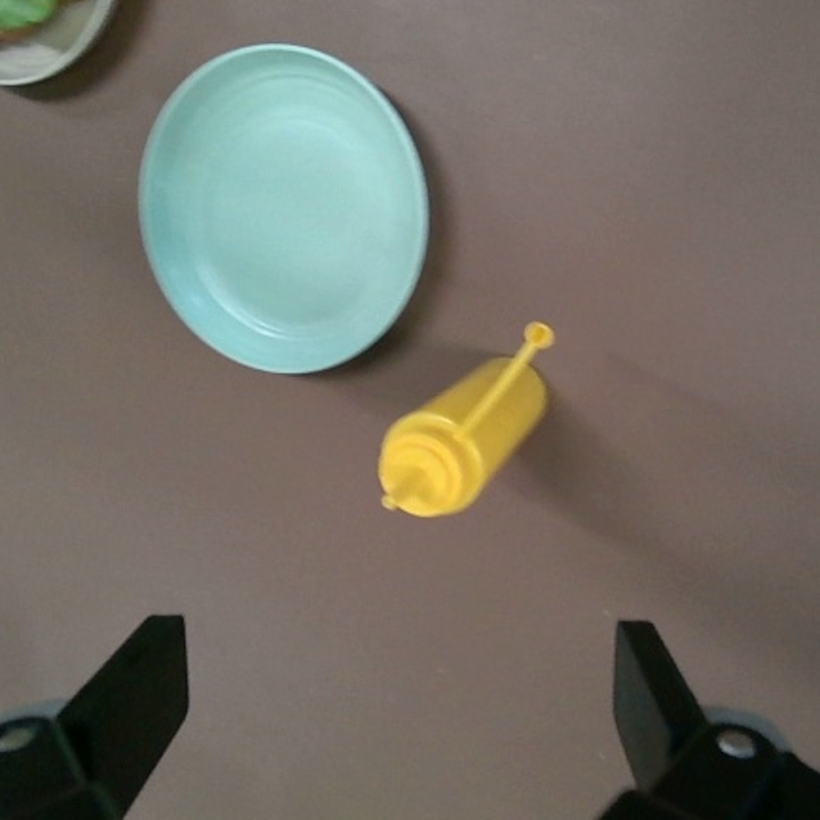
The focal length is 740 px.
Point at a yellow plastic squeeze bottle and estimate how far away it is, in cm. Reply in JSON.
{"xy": [444, 451], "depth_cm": 31.7}
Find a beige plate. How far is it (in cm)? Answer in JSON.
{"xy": [53, 48], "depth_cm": 48.5}
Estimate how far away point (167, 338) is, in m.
0.52
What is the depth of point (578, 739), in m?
0.48
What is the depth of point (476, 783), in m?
0.52
